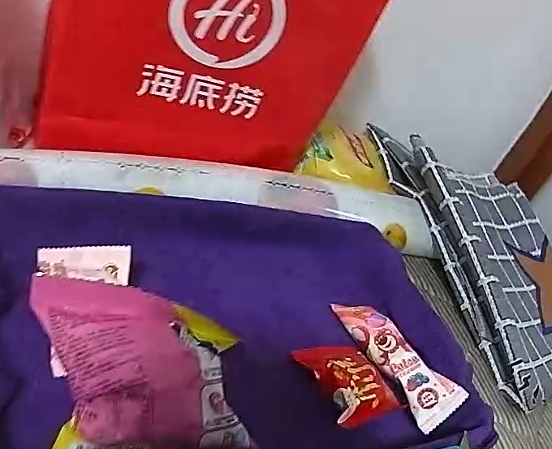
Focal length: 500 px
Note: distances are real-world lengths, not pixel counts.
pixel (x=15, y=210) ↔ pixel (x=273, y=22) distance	9 in
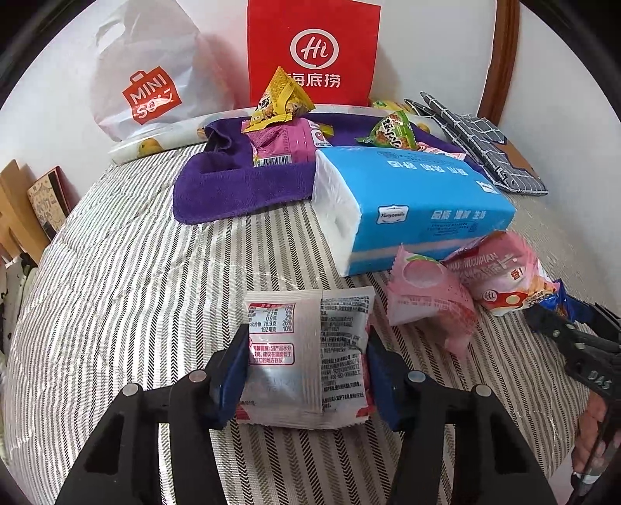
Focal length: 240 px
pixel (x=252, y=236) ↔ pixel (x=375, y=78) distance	21 in
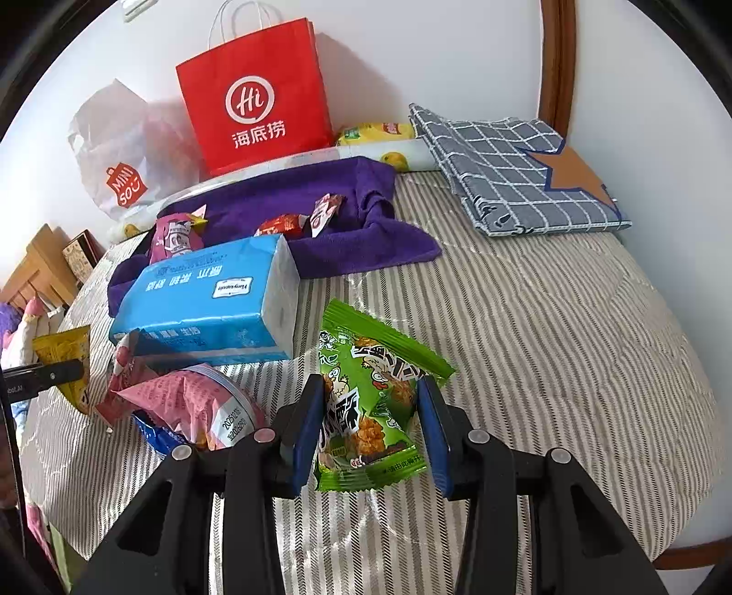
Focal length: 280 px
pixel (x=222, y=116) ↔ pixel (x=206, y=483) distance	19 in
